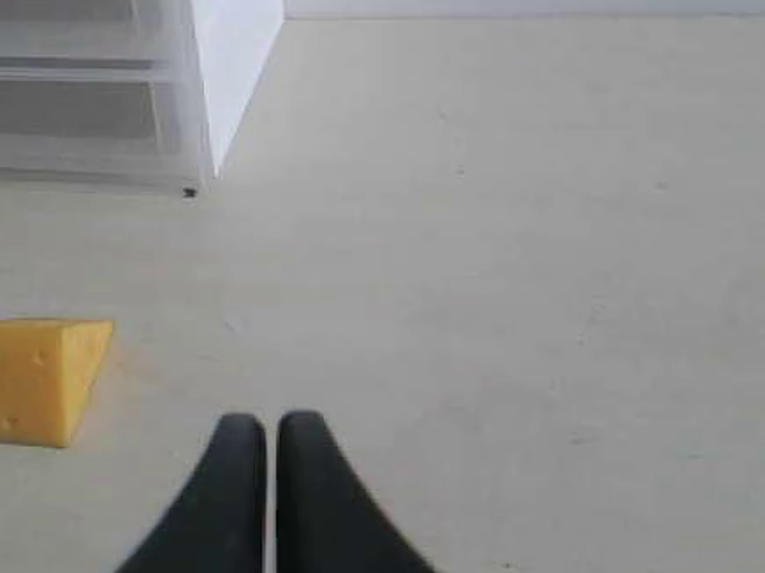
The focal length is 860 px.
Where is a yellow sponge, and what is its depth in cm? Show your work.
Location: (44, 373)
Endpoints: (46, 319), (46, 445)
Apparent size = 445 − 319 = 126 px
Real size ≈ 5.0 cm
Distance = focal length × real size / apparent size = 860 × 5.0 / 126 = 34.1 cm
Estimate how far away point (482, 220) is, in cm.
43.7
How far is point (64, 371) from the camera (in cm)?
33.7
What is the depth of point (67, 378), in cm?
34.0
